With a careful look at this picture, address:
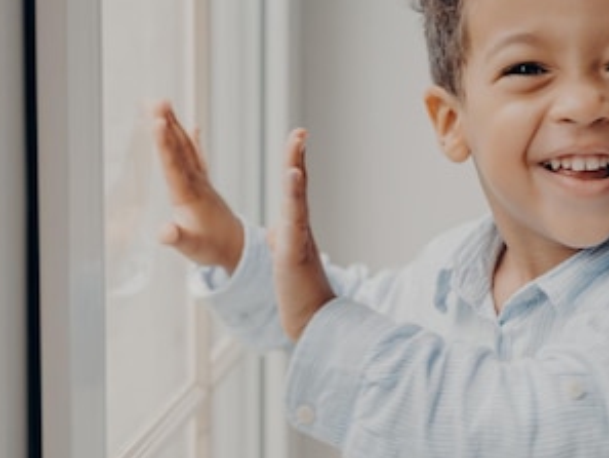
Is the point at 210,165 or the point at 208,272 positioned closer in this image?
the point at 208,272

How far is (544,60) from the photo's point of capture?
0.75 meters

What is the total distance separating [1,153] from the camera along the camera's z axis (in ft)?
2.02

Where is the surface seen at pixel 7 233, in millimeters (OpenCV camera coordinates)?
(-161, 2, 626)

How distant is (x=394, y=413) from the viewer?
782 millimetres

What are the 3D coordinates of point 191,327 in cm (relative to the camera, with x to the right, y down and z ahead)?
(-12, 11, 129)

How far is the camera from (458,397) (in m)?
0.77

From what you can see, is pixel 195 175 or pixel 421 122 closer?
pixel 195 175

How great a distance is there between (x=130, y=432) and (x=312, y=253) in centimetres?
32

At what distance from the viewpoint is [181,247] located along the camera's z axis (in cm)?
97

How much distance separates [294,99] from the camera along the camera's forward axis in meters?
1.55

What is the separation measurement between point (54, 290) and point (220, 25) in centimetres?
78

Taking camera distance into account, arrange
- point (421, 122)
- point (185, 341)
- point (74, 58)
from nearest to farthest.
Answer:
point (74, 58) → point (185, 341) → point (421, 122)

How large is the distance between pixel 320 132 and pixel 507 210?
0.80 m

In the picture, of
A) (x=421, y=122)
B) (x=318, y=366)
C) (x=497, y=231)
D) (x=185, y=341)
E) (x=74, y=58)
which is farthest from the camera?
(x=421, y=122)

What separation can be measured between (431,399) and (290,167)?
18cm

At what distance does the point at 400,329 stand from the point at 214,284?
27 centimetres

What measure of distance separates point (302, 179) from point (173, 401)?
0.50 metres

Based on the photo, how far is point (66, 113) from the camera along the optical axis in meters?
0.63

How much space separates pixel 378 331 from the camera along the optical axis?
81 cm

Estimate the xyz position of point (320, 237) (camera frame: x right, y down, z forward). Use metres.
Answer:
(0.02, 0.01, 1.65)

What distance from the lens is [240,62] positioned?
148cm
